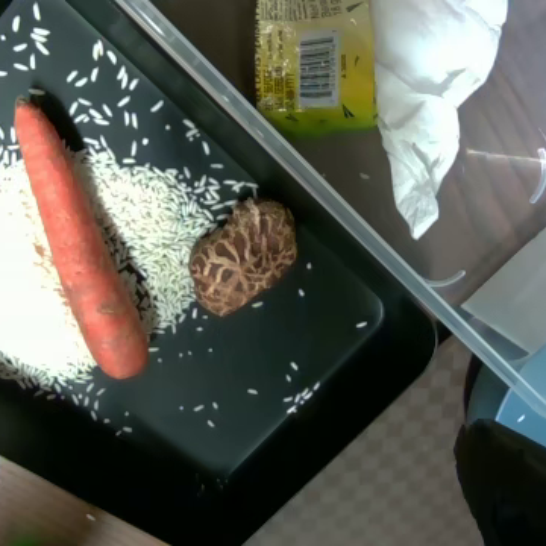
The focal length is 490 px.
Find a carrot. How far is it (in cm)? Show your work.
Pixel: (106, 316)
Edges: (15, 107), (132, 375)
Size in the image = √((132 - 15)² + (375 - 107)²) = 292 px
Actual size ≈ 13.3 cm
Depth = focal length · actual size / size in the image = 490 · 13.3 / 292 = 22.3 cm
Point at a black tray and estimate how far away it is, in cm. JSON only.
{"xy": [194, 480], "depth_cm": 30.8}
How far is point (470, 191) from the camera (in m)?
0.28
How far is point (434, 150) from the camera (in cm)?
23.7
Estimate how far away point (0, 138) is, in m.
0.22
